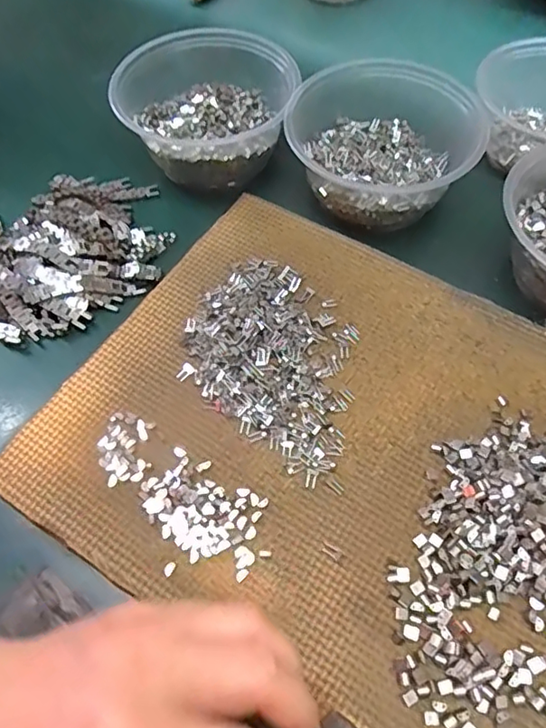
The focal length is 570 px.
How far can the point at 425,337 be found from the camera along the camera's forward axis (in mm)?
360

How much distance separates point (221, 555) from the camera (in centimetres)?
29.1

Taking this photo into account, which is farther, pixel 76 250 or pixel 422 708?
pixel 76 250

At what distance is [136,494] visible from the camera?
0.306 meters

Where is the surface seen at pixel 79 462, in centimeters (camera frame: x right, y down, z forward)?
(-10.9, 5.6, 31.8)

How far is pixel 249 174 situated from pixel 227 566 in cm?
29.9

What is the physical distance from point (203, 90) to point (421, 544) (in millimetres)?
382

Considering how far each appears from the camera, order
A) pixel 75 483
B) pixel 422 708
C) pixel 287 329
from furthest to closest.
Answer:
pixel 287 329 → pixel 75 483 → pixel 422 708

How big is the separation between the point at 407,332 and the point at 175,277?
0.158 m

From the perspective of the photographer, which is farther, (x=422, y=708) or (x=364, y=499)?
(x=364, y=499)

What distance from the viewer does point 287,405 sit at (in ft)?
1.089

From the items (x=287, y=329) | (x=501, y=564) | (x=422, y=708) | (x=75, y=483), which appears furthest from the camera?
(x=287, y=329)

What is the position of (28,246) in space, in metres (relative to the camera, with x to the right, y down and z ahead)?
(-0.164, -0.079, 0.379)

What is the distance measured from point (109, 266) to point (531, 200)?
287 millimetres

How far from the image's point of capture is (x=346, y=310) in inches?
14.53

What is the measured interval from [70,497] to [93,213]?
0.650ft

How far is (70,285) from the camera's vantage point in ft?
1.219

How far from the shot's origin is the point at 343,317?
1.199ft

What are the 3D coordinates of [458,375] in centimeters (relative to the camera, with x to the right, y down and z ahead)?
(11.3, 0.7, 34.4)

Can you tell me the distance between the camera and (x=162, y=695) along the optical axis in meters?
0.191

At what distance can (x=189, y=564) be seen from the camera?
28.9cm

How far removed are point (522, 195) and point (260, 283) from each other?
0.183 meters

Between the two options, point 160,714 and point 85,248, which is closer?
point 160,714
